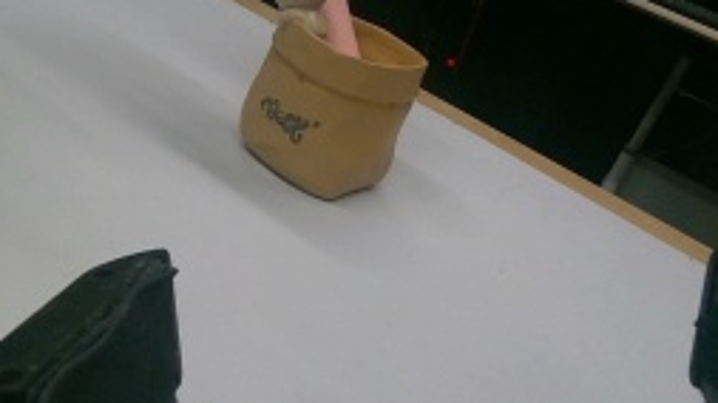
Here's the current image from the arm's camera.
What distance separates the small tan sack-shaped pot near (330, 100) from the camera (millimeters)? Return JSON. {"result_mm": 293}
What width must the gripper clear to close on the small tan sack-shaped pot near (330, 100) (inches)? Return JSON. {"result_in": 2.9}
